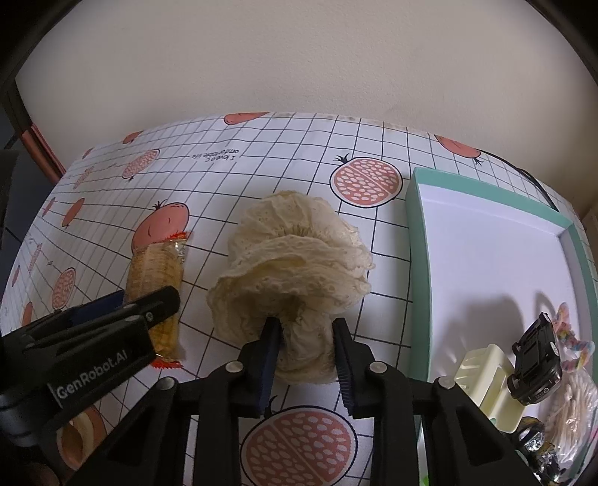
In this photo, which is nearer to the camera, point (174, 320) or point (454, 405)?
point (454, 405)

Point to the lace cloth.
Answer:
[295,269]

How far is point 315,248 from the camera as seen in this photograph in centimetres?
10.0

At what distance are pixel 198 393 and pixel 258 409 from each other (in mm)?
22

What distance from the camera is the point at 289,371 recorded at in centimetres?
10.6

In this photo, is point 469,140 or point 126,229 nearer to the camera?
point 126,229

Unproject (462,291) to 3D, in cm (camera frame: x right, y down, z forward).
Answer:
(11.1, 2.0, 13.1)

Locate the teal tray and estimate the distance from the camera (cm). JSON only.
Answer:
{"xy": [416, 261], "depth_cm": 13.5}

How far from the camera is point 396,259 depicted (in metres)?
0.150

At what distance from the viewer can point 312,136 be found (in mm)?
229

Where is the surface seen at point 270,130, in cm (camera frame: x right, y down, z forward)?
(-3.9, -16.2, 24.6)

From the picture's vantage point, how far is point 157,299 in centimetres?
11.2

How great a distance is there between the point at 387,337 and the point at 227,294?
0.309 feet

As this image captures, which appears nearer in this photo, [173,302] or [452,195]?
[173,302]

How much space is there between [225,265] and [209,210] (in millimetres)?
63

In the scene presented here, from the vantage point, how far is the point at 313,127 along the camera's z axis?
0.239 metres

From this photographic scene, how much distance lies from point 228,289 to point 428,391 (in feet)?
0.298

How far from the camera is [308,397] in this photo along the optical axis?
115 mm

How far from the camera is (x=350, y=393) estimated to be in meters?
0.070
